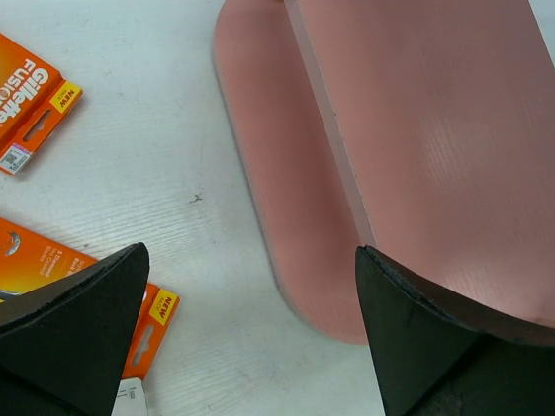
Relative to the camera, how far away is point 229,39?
0.383 m

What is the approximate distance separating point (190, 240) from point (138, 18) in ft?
0.759

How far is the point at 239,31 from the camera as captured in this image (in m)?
0.389

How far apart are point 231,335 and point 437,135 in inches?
9.80

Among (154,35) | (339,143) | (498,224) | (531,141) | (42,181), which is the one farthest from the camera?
(154,35)

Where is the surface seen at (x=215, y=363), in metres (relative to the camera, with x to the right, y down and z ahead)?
(-0.057, 0.142, 0.353)

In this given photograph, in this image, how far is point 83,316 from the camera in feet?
0.313

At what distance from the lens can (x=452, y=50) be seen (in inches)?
9.78

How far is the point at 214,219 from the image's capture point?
37.5cm

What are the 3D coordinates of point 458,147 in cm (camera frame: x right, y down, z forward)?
(10.9, -3.6, 23.6)

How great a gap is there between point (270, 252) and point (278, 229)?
2.4 cm

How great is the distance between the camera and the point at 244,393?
0.357 metres

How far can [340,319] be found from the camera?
37.0 cm

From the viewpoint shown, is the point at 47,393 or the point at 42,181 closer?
the point at 47,393

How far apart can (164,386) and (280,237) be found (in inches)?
6.57

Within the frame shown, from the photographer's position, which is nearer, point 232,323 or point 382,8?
point 382,8

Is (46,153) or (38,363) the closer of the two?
(38,363)

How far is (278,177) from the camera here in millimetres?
375

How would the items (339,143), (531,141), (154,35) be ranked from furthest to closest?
1. (154,35)
2. (531,141)
3. (339,143)

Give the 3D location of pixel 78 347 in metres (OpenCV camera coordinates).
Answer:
(-0.049, 0.034, 0.093)

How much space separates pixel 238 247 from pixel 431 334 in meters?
0.304

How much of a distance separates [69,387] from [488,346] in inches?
3.49

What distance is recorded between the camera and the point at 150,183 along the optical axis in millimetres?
363
